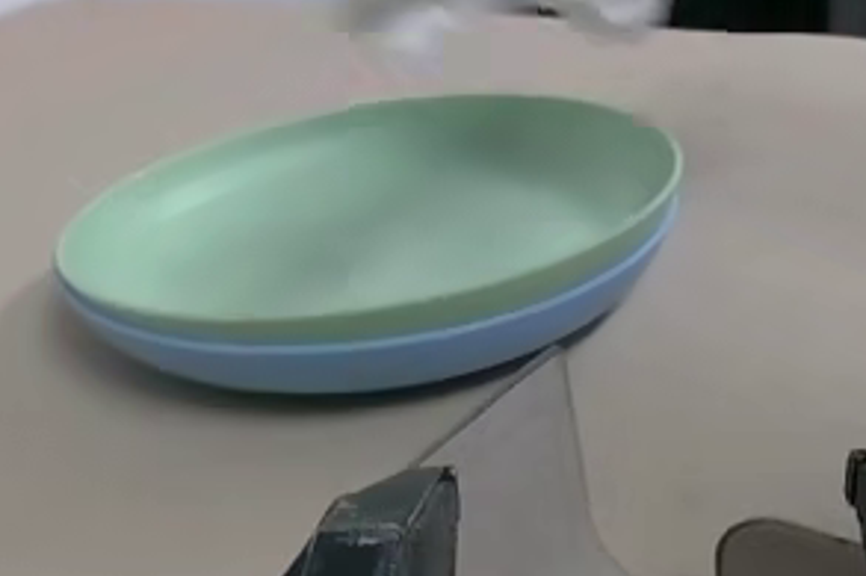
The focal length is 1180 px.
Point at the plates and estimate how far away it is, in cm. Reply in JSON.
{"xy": [367, 249], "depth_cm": 36.7}
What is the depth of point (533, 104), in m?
0.42
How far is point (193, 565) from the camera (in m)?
0.24
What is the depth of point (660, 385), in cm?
28.9
